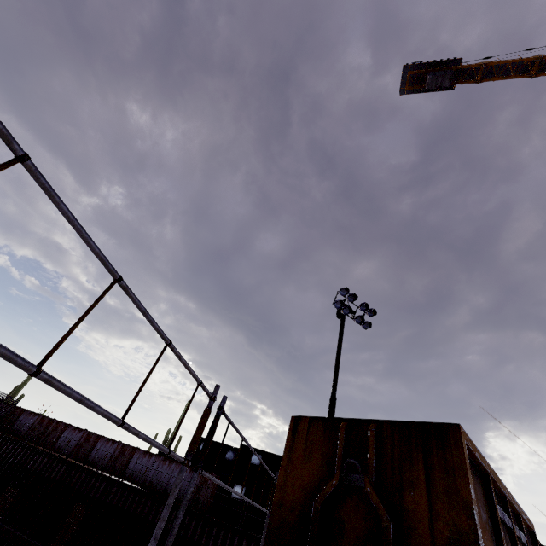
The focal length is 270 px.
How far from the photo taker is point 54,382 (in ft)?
3.67

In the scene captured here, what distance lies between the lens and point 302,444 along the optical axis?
3156 mm

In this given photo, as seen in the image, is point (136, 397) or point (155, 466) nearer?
point (136, 397)

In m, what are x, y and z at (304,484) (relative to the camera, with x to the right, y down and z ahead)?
(0.33, 2.20, 2.84)

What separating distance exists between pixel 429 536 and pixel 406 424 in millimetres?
787

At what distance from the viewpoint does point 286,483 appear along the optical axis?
9.75 ft

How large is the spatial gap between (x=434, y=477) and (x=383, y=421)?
60 centimetres

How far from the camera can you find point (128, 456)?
23078 mm

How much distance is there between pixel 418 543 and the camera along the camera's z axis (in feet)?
6.75

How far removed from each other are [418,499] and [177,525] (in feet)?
6.32

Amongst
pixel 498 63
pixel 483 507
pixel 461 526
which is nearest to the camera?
pixel 461 526

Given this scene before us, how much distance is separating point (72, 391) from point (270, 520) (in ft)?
8.97

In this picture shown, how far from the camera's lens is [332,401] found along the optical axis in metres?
12.8

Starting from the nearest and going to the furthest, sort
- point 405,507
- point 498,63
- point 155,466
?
point 405,507 < point 155,466 < point 498,63

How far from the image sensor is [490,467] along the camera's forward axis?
2.86 m

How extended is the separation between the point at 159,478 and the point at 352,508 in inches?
1015

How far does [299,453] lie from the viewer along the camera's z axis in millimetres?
3107

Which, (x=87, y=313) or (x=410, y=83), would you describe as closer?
(x=87, y=313)

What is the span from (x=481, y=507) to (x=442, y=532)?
0.75m

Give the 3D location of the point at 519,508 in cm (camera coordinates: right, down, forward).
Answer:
(311, 299, 346)

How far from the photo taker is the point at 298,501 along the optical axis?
2775 millimetres

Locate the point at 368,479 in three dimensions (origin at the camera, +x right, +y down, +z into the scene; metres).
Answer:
(0.85, 1.86, 2.45)

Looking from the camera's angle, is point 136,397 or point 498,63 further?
point 498,63
